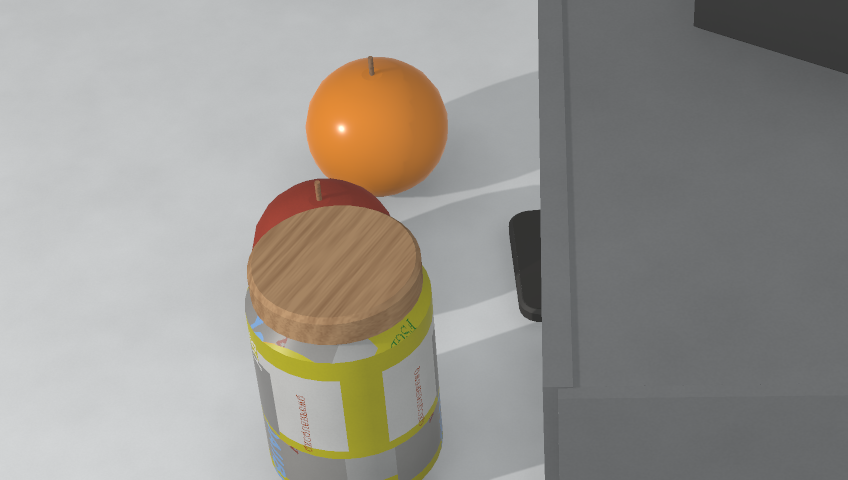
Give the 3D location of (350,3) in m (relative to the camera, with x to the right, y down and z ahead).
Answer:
(-0.042, -0.137, 1.058)

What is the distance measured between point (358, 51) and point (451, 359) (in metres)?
0.248

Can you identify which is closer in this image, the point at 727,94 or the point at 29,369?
the point at 727,94

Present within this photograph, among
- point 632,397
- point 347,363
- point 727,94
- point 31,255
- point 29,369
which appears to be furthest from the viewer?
point 31,255

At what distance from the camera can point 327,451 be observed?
0.749m

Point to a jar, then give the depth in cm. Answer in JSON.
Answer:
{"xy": [344, 347], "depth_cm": 71.3}

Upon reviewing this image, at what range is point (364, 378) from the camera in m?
0.721

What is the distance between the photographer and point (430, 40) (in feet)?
3.366

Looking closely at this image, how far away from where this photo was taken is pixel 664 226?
0.490 meters

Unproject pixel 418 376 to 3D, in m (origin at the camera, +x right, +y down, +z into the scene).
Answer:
(-0.002, 0.055, 0.741)

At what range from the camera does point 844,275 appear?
472 millimetres

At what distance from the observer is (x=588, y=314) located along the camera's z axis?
46.7 centimetres

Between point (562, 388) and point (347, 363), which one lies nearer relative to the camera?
point (562, 388)

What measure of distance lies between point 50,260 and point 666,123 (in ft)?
1.519

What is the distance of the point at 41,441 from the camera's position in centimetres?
81.7

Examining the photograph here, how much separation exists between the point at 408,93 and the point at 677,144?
386mm

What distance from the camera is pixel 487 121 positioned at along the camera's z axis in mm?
969

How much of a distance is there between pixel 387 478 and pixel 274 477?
58 mm
